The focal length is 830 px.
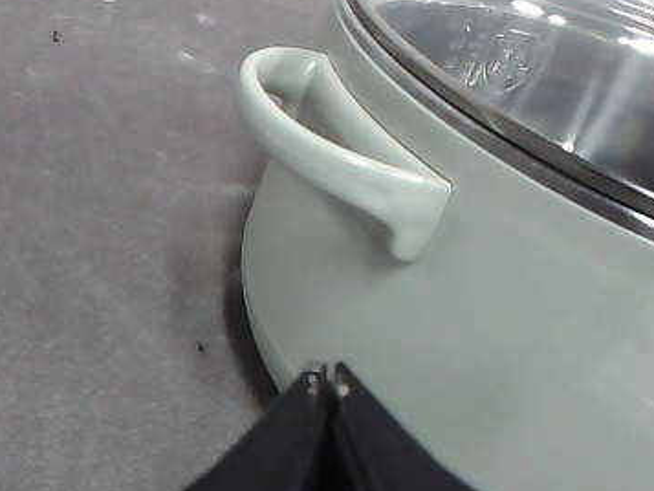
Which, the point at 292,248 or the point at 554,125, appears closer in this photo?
the point at 292,248

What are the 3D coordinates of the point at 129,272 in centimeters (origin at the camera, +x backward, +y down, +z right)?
(-33.8, 1.1, -8.0)

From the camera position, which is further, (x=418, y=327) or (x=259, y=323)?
(x=259, y=323)

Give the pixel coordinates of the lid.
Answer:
(642, 94)

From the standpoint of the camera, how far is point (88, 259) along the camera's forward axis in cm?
33.7

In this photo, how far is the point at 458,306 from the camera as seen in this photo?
0.732ft

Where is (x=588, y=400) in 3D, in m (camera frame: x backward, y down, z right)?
(-0.212, 0.039, 0.066)

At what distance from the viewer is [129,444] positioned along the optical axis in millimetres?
273

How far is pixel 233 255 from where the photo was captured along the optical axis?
0.367m

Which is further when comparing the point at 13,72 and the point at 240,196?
the point at 13,72

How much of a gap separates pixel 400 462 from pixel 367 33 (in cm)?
16.9

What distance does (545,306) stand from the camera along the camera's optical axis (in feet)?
0.685

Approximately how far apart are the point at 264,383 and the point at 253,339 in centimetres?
2.2

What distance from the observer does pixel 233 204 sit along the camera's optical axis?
0.399 meters

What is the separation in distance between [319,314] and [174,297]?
0.094 meters

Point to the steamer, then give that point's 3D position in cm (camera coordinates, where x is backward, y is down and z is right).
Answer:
(554, 349), at (-21.1, 2.6, 5.7)

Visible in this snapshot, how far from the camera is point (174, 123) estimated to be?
44.4cm

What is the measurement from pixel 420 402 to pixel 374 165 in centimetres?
7.1

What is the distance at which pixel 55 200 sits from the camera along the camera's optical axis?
14.26 inches
